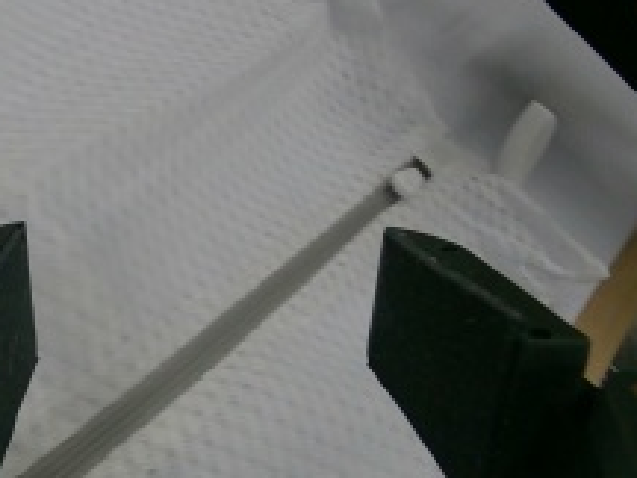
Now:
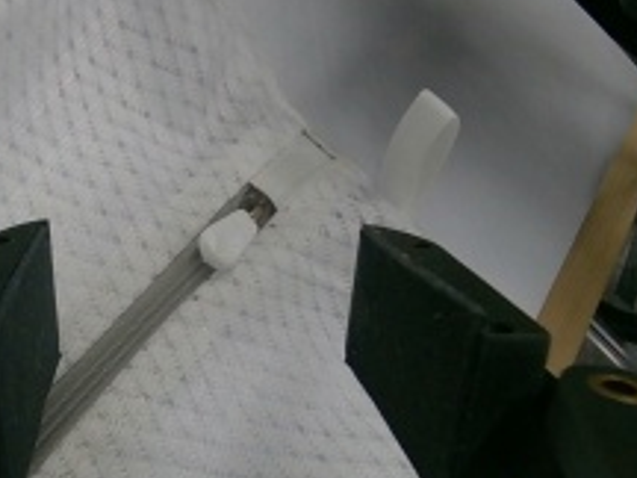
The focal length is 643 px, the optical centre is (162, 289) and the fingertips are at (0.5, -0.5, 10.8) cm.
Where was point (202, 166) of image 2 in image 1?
[385, 144]
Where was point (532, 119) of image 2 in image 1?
[596, 158]
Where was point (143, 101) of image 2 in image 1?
[349, 102]
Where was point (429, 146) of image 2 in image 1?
[534, 137]
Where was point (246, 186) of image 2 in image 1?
[413, 158]
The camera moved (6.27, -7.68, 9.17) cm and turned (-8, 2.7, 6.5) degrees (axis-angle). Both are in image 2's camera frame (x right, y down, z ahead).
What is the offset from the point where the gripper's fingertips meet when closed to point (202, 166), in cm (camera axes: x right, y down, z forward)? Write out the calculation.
In image 1: (385, 144)
Lens distortion: small
With the camera's turn undone = (385, 144) rotated by (8, -2.7, -6.5) degrees = (337, 25)
Shift in y = 25 - 166 = -141 px
Pixels from centre = 25 - 289 = -264 px
Depth = (focal length * move down - pixels from centre * move ahead) / shift = (643 * (-7.68) - (-264) * 9.17) / (-141) = (-4938.24 - (-2420.88)) / (-141) = -2517.36 / (-141) = 17.9 cm
Right of the camera = (x - centre x) * depth / focal length = (202 - 162) * 17.9 / 643 = 1.1 cm
Down from the camera = (y - centre y) * depth / focal length = (166 - 289) * 17.9 / 643 = -3.4 cm
Offset = (right, down, depth) - fingertips = (1.1, -3.4, 17.9) - (0.5, -0.5, 10.8) = (0.6, -2.9, 7.1) cm
Between the fingers? no
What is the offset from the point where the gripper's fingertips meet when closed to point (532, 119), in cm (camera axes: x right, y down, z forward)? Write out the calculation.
In image 1: (596, 158)
Lens distortion: small
With the camera's turn undone = (596, 158) rotated by (8, -2.7, -6.5) degrees = (548, 19)
Shift in y = 19 - 119 = -100 px
Pixels from centre = 19 - 289 = -270 px
Depth = (focal length * move down - pixels from centre * move ahead) / shift = (643 * (-7.68) - (-270) * 9.17) / (-100) = (-4938.24 - (-2475.9)) / (-100) = -2462.34 / (-100) = 24.6 cm
Right of the camera ≈ 14.3 cm
Down from the camera ≈ -6.6 cm
Offset = (right, down, depth) - fingertips = (14.3, -6.6, 24.6) - (0.5, -0.5, 10.8) = (13.8, -6.1, 13.8) cm
Between the fingers? no
